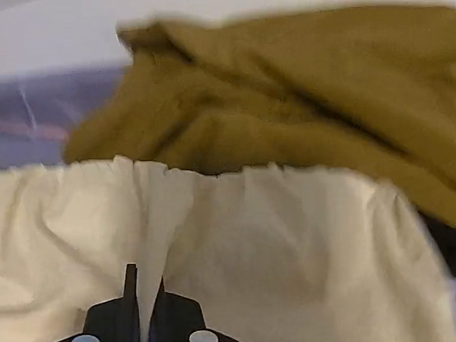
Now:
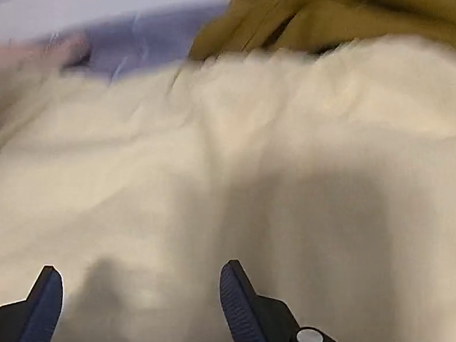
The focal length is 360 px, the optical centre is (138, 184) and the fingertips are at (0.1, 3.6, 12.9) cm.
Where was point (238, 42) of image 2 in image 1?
[122, 146]
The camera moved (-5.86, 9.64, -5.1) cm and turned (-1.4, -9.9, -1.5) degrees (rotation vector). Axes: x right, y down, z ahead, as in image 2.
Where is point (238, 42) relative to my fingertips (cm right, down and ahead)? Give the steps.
Same point in image 1: (122, 146)
Lens distortion: too large to triangulate
Depth ≈ 29.3 cm
Right of the camera ≈ 8.9 cm
Down from the camera ≈ -12.6 cm
Offset = (right, down, depth) − fingertips = (8.9, -12.6, 29.3) − (0.1, 3.6, 12.9) = (8.8, -16.2, 16.4) cm
Would closing now pinch that exact spot? no
